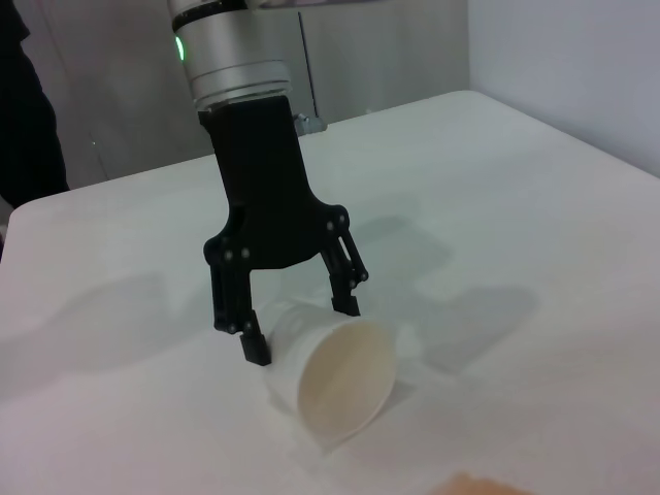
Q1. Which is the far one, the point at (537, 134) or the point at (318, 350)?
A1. The point at (537, 134).

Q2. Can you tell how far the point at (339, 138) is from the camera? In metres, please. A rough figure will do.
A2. 0.75 meters.

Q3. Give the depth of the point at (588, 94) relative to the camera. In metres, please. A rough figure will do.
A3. 0.66 meters.

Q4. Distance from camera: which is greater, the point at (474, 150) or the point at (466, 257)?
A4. The point at (474, 150).

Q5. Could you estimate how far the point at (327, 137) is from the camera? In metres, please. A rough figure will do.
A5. 0.76 meters.

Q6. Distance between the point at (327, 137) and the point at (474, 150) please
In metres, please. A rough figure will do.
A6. 0.18 meters.

